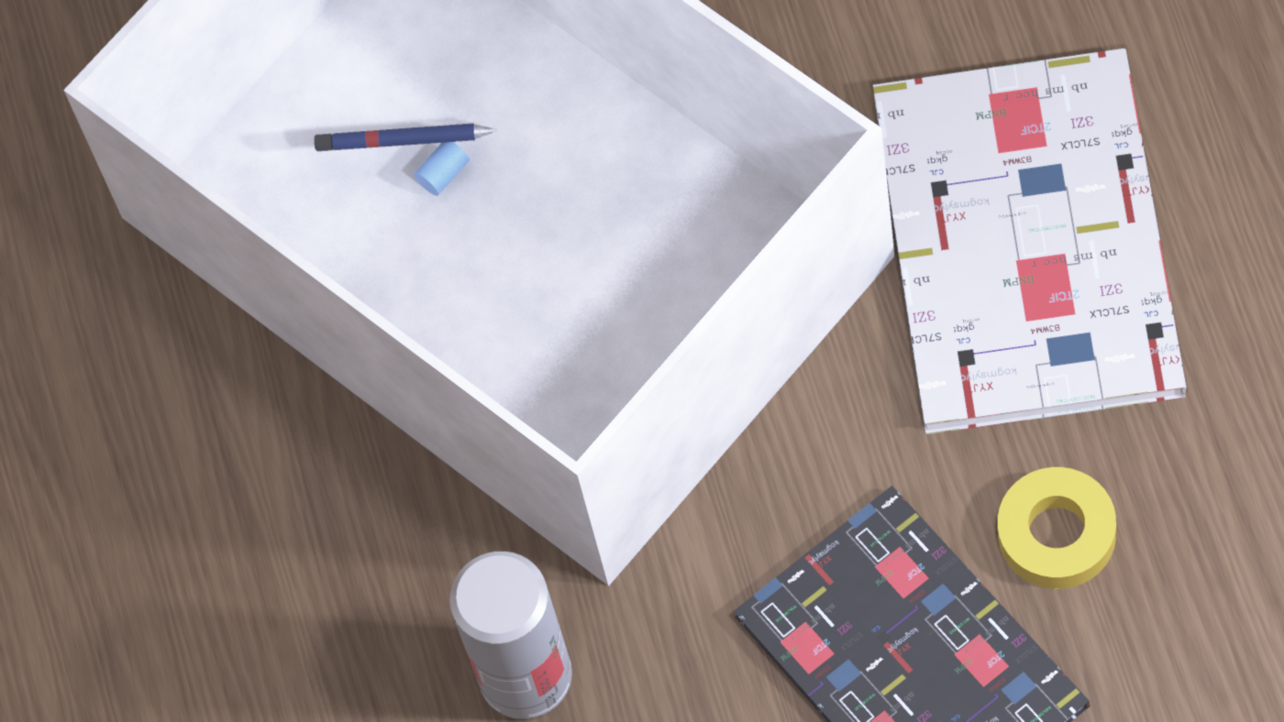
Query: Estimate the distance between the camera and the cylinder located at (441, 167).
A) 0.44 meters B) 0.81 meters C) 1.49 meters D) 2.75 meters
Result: D
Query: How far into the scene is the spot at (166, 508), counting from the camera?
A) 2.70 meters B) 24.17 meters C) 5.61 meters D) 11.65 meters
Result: A
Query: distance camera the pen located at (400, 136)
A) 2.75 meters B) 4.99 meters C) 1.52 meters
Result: A
